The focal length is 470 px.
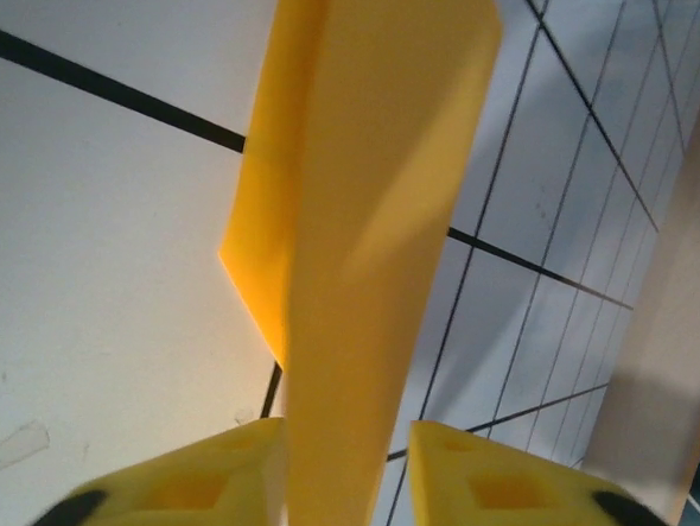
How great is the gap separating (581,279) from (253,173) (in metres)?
0.33

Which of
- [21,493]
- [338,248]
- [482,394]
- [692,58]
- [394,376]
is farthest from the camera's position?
[692,58]

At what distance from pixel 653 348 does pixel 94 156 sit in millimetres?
706

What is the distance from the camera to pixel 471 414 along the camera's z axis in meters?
0.26

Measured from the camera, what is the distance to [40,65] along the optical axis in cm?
7.6

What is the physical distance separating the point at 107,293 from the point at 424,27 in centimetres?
11.5

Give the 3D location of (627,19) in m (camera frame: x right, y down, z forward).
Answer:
(0.170, -0.149, 0.293)

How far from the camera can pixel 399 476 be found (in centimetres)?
21.3

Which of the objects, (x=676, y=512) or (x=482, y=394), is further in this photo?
(x=676, y=512)

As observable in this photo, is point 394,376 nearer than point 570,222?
Yes

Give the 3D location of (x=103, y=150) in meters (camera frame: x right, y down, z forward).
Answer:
(-0.046, -0.021, 0.087)

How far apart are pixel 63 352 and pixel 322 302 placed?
0.06 m

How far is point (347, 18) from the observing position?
118 millimetres

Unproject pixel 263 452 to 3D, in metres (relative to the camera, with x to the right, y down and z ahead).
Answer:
(-0.014, 0.031, 0.074)

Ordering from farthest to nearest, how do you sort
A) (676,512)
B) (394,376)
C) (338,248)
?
(676,512) → (394,376) → (338,248)

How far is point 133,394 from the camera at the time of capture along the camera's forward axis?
0.339 ft

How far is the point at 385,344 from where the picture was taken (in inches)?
6.15

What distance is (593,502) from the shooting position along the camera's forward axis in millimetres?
62

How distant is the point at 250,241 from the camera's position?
0.374ft

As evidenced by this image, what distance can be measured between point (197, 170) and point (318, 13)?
0.05 meters

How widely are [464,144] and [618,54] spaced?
0.19 meters

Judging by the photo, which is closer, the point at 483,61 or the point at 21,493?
the point at 21,493

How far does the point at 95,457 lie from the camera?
0.10 m
